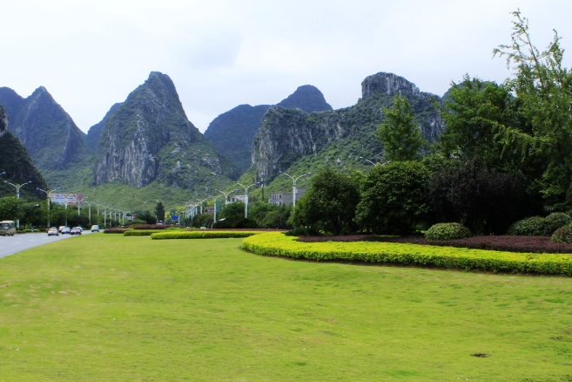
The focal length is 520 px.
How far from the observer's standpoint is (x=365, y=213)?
2529cm

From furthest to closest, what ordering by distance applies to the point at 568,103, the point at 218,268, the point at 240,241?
the point at 240,241 → the point at 568,103 → the point at 218,268

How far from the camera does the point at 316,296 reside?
13409 mm

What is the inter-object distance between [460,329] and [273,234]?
2353cm

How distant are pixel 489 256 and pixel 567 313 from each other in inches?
200

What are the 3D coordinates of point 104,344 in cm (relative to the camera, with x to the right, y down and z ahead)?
(-273, 232, 801)

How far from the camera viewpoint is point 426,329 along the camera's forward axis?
382 inches

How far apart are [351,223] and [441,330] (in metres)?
19.6

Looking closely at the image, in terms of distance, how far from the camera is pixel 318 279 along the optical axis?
15782 millimetres

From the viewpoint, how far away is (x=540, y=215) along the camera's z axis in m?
23.4

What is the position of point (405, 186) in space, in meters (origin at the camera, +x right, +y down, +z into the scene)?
(5.74, -0.22, 24.59)

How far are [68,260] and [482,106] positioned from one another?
833 inches

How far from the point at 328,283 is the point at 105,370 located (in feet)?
30.7

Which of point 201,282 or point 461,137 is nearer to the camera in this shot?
point 201,282

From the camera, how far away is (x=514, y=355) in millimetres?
7816

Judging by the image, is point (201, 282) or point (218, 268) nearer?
point (201, 282)

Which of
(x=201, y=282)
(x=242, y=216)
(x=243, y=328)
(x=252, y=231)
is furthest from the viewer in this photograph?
(x=242, y=216)

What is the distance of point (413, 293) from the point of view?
1302 cm

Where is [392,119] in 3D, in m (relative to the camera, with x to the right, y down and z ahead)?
(6.99, -4.68, 33.89)

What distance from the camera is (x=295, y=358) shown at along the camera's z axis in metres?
7.43

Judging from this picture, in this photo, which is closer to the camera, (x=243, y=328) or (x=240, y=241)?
(x=243, y=328)

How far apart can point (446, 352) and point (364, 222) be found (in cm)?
1822

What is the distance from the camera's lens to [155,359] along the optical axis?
7.19 meters
